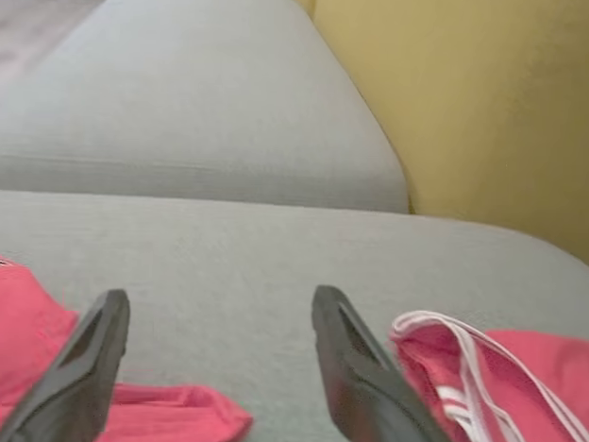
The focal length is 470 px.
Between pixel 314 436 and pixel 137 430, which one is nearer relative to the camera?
pixel 137 430

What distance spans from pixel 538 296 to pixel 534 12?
275 millimetres

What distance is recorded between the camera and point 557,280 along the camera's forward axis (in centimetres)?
41.0

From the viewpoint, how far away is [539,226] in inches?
22.28

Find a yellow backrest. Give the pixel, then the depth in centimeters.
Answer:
[552, 58], 48.4 centimeters

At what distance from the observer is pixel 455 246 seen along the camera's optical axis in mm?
417

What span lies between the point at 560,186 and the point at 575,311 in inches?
8.28

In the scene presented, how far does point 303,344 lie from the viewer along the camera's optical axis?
0.891 feet

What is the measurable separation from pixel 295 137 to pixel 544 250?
0.952 feet

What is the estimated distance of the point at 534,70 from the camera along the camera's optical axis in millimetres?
495

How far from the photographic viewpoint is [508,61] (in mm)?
513

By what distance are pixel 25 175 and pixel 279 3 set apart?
0.947 m

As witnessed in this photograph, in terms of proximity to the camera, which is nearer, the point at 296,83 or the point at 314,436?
the point at 314,436

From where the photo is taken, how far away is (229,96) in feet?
2.083

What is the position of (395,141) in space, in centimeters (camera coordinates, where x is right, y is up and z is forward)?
(14.0, 11.1, 70.7)

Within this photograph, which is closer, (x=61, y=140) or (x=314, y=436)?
(x=314, y=436)

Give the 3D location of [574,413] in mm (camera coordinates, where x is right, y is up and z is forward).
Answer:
(137, -95, 243)

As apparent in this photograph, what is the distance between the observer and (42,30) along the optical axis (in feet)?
6.837
